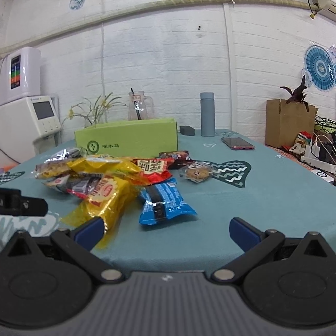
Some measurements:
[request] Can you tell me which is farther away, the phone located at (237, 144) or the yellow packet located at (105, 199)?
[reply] the phone
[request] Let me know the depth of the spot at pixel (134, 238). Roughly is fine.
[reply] about 204 millimeters
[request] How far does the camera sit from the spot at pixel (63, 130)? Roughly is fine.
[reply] about 997 millimeters
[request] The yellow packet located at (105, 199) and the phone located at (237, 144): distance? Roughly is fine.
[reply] about 500 millimeters
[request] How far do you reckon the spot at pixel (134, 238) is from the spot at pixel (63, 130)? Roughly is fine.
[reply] about 1024 millimeters
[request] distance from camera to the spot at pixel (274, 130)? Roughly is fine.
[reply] about 890 millimeters
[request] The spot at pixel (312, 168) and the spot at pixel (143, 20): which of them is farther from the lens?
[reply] the spot at pixel (143, 20)
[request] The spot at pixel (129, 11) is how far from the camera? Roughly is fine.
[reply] about 753 millimeters
